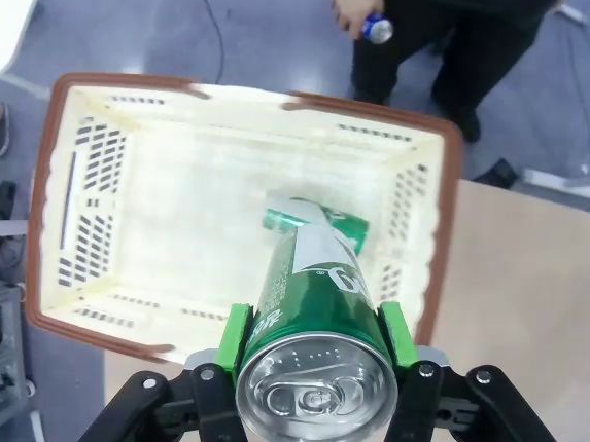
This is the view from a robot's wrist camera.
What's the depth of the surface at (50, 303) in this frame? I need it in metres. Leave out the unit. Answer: 0.326
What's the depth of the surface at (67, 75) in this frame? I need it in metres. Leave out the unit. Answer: 0.295
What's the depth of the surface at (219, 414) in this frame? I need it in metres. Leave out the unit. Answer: 0.082
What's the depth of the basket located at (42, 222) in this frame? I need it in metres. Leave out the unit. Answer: 0.302
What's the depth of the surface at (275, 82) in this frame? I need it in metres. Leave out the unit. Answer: 1.364
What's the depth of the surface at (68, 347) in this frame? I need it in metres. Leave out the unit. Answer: 1.395
